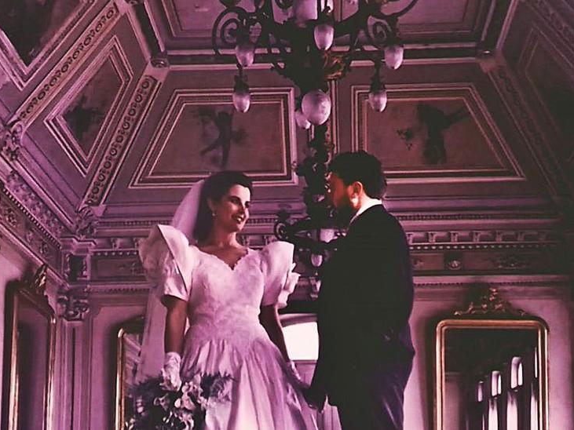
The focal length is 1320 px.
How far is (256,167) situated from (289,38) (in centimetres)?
645

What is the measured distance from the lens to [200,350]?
5.28 metres

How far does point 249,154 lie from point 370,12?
21.4 ft

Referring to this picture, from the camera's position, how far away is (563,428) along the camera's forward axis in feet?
44.7

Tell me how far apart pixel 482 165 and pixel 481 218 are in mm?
552

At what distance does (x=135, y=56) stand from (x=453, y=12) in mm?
3049

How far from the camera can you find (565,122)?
517 inches

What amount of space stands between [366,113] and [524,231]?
2.15 metres

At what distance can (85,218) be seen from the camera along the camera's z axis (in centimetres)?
1394

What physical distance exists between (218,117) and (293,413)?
8.57 m

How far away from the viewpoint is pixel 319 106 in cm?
722

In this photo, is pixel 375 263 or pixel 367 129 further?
pixel 367 129

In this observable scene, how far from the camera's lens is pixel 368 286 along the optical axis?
4843mm

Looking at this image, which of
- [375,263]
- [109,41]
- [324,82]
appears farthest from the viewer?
[109,41]

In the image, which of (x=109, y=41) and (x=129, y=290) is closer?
(x=109, y=41)

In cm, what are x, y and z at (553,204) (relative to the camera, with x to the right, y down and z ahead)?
(278, -11, 1395)

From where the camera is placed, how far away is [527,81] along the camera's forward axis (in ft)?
42.4

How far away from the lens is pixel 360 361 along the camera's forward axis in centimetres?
479

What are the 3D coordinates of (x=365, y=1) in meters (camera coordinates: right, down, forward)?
(0.45, -1.22, 7.59)

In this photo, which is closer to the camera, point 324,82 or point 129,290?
point 324,82

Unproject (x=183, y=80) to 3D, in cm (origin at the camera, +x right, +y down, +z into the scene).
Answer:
(-104, -135, 1324)

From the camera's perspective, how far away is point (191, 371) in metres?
5.20

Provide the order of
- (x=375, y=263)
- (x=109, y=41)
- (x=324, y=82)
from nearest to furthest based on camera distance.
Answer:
(x=375, y=263)
(x=324, y=82)
(x=109, y=41)
